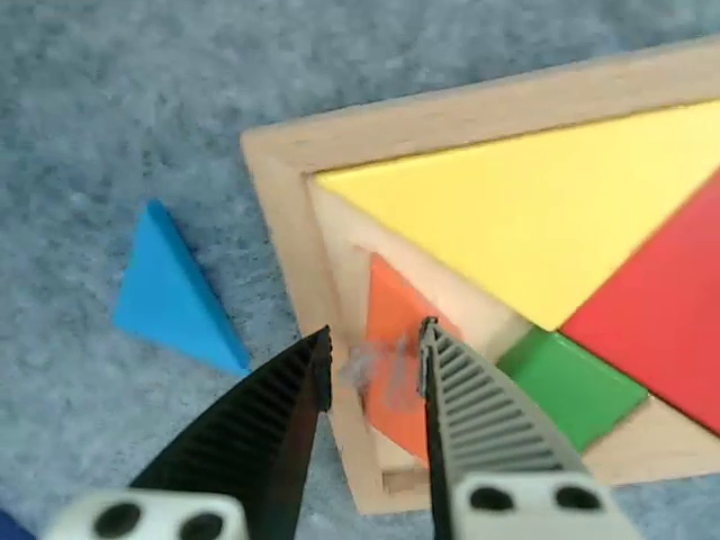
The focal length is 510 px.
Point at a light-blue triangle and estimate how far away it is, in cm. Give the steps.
Pixel: (174, 297)
Edges: (124, 329), (207, 281)
Size in pixels = sqrt((207 - 124)^2 + (329 - 281)^2) = 96 px
Physical size: about 2.3 cm
Distance from the camera = focal length * physical size / size in pixels = 510 * 2.3 / 96 = 12.2 cm
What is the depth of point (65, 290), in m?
0.131
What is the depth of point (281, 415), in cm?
9.9
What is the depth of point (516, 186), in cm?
10.8
